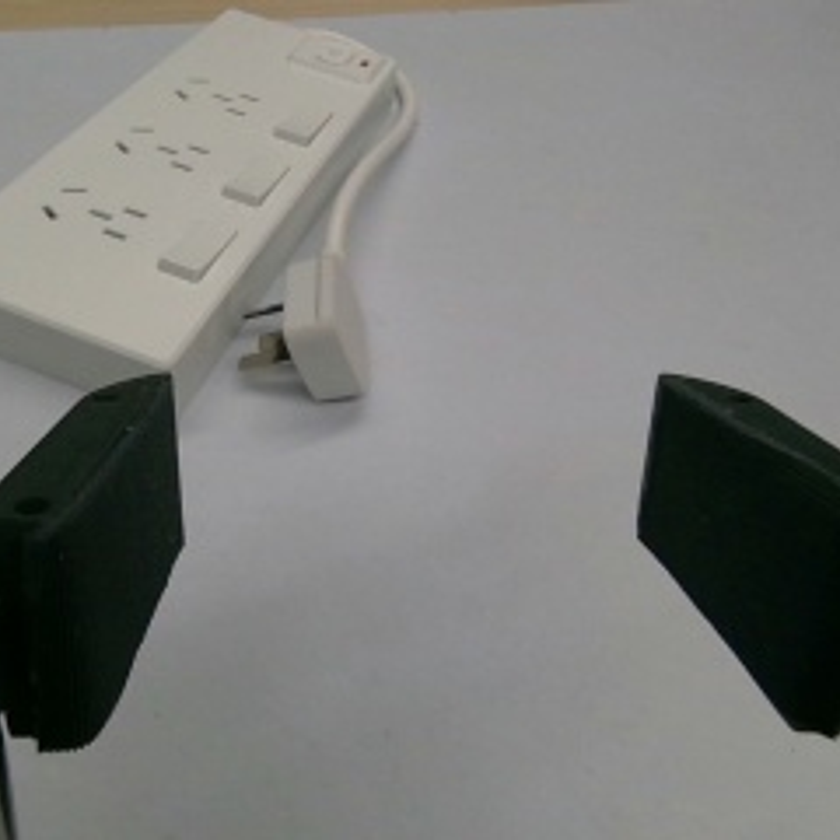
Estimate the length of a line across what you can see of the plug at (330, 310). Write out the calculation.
Physical size ≈ 3.6 cm
Edges: (302, 377), (346, 274)
Size in the image = √((346 - 302)² + (377 - 274)²) = 112 px
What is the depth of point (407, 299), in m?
0.279
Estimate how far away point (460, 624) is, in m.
0.201
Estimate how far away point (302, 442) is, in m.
0.231
